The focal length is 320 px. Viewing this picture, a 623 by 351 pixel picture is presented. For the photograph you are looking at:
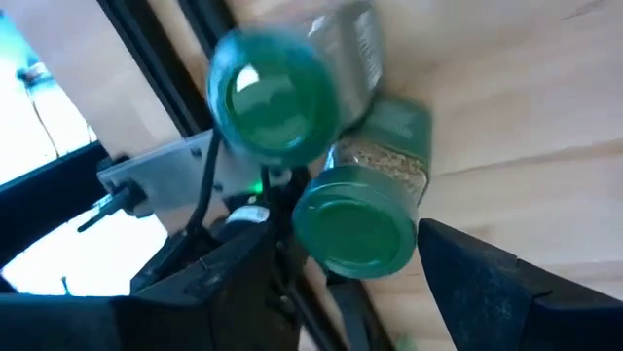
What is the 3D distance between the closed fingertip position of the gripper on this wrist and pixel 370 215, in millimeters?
11

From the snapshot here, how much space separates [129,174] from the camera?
265 millimetres

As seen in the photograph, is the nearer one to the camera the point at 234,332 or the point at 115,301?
the point at 115,301

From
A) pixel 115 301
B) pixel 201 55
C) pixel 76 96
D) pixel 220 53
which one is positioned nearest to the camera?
pixel 115 301

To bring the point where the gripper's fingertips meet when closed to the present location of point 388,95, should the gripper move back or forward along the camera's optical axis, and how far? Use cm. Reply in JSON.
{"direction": "forward", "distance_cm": 7.8}

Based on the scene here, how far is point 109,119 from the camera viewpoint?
27.5cm

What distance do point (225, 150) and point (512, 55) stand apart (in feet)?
0.595

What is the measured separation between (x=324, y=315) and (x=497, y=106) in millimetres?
238

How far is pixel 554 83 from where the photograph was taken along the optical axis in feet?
0.529

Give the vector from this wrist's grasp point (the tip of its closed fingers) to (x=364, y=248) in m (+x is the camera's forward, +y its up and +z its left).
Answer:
(0.004, -0.006, -0.008)

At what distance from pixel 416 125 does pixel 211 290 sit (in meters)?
0.127

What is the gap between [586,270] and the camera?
0.210 metres

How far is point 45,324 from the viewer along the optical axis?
3.5 cm

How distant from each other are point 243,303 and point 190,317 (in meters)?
0.026

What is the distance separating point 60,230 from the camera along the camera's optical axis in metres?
0.398

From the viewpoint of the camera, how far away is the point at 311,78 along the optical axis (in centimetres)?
9.5

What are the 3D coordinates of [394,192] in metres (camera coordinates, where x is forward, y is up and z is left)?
(0.107, -0.005, -0.028)

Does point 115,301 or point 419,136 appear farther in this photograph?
point 419,136

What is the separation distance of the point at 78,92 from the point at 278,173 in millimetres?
200

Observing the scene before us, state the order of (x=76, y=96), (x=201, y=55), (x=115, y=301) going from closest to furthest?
(x=115, y=301) → (x=201, y=55) → (x=76, y=96)

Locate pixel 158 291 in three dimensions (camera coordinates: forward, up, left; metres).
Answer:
(0.061, -0.022, 0.030)

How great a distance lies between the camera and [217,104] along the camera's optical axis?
103mm

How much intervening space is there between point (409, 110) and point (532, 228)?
0.406 feet

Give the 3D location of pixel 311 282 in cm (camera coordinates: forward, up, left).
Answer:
(29.4, -9.7, 0.2)

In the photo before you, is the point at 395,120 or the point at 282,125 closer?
the point at 282,125

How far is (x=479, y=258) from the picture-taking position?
2.87 inches

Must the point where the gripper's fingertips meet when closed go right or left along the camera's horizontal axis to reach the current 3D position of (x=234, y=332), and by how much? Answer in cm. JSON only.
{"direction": "left", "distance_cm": 2.8}
